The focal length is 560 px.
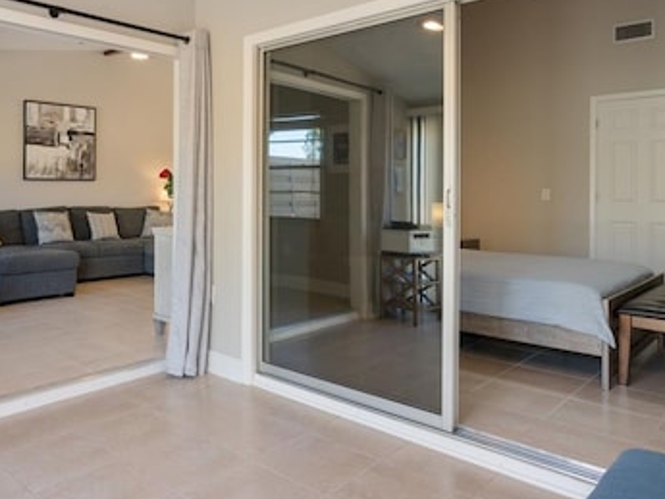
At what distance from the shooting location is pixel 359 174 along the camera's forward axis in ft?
10.5

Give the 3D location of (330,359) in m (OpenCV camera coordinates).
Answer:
(-0.04, 0.63, 3.39)

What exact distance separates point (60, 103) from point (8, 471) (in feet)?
20.2

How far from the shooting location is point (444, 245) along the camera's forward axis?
2.82 m

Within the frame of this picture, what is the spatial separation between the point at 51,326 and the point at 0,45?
12.8 feet

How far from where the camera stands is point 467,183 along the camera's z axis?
6638 mm

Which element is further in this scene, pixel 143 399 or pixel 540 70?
pixel 540 70

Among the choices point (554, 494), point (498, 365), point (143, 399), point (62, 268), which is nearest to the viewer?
point (554, 494)

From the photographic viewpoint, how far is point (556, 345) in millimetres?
3926

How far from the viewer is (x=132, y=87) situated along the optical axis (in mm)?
8087

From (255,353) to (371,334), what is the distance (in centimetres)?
74

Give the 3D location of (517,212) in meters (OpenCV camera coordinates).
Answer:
(1.88, -0.41, 6.36)

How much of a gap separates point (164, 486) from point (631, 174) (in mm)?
5163

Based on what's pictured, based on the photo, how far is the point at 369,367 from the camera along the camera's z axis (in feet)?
10.7

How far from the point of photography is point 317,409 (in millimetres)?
3238

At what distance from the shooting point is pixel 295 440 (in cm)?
283

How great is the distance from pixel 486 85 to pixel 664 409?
3.98 metres

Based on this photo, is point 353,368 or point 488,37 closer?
point 353,368

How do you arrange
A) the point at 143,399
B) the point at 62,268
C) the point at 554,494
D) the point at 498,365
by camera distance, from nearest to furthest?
the point at 554,494
the point at 143,399
the point at 498,365
the point at 62,268

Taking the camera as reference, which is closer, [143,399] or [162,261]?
[143,399]

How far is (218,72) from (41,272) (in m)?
3.36

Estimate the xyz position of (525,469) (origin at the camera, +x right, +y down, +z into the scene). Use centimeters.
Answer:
(77, 91, 265)

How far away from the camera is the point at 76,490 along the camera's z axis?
2.20 m
